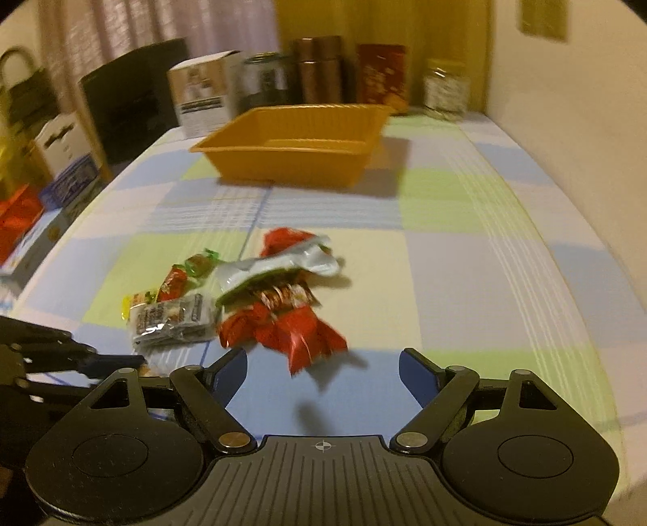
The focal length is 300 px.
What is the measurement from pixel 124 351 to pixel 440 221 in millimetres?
356

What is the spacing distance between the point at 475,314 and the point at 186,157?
57.7 centimetres

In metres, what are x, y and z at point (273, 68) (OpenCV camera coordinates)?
(-0.106, -0.443, 0.519)

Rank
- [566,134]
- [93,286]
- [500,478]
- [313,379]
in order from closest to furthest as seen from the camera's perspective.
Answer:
[500,478], [313,379], [93,286], [566,134]

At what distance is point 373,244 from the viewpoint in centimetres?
30.5

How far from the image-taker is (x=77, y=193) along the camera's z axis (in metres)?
0.72

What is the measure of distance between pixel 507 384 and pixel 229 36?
5.709ft

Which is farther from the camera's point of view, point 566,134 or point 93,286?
point 566,134

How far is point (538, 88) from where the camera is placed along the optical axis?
0.37m

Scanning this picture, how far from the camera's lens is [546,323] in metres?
0.22

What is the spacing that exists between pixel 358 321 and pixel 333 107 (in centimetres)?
40.8

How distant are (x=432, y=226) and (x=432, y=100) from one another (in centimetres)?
43.0

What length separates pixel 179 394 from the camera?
0.240ft

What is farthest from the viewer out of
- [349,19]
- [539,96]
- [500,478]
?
[349,19]

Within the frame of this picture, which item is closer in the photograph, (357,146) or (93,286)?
(93,286)

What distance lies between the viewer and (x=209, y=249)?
12.85 inches

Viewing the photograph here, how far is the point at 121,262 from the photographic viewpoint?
1.059 feet

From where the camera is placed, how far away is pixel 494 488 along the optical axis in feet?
0.13

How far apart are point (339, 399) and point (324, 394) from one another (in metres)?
0.01

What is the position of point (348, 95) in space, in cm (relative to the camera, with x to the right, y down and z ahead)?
(5.6, -41.5, 59.6)

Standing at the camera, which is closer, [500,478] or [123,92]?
[500,478]

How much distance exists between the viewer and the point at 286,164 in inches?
14.80

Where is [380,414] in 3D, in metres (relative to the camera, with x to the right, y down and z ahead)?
(0.037, 0.090, 0.186)
